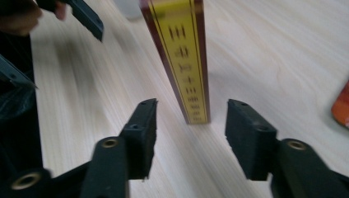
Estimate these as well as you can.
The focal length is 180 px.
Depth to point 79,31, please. 28.3 cm
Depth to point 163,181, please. 14.8 cm
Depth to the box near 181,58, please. 9.6 cm
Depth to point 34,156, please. 24.5 cm
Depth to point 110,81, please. 21.5 cm
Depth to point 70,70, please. 24.2 cm
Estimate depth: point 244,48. 19.7 cm
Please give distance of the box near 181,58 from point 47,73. 24.0 cm
